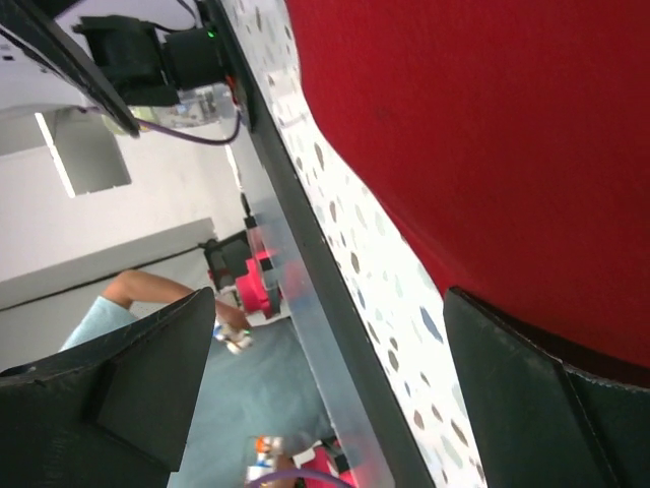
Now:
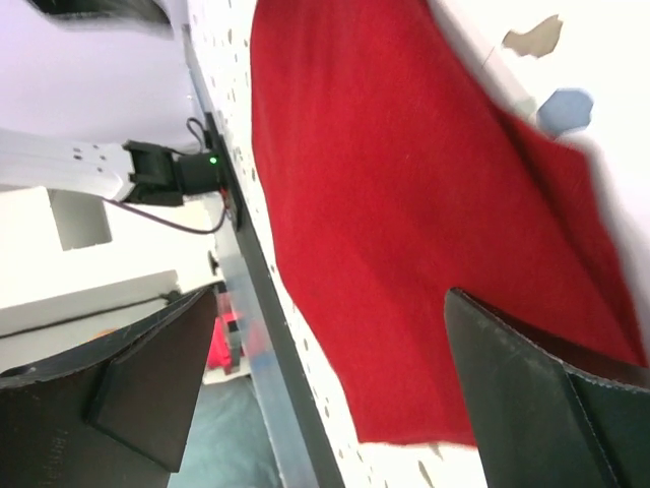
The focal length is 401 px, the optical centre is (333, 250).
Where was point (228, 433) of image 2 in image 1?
[273, 378]
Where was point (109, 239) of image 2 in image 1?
[128, 180]
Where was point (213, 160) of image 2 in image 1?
[211, 34]
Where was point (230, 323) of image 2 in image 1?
[263, 261]
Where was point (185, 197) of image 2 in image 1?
[181, 93]
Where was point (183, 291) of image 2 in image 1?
[219, 239]
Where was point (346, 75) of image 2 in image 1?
out of view
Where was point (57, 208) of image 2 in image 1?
[63, 146]
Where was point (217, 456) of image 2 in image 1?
[264, 402]
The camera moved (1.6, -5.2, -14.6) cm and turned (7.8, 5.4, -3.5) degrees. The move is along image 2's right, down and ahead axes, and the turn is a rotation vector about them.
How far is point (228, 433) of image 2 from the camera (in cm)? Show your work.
In image 1: (273, 378)
Lens distortion: small
With the camera's turn undone = (273, 378) rotated by (-7.8, -5.4, 3.5) degrees = (219, 439)
Disparity in x = 219 − 228 = -9 px, too small to triangulate
Depth by eye ≈ 121.3 cm
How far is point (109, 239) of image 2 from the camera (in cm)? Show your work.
In image 1: (128, 180)
Lens distortion: small
With the camera's turn undone = (128, 180) rotated by (-7.8, -5.4, 3.5) degrees = (85, 219)
Disparity in x = 85 − 109 = -24 px
Pixels from centre = 85 − 333 = -248 px
Depth = (focal length × move right − pixels from centre × move ahead) / disparity = (401 × 1.6 − (-248) × (-14.6)) / (-24) = (641.6 − 3620.8) / (-24) = -2979.2 / (-24) = 124.1 cm
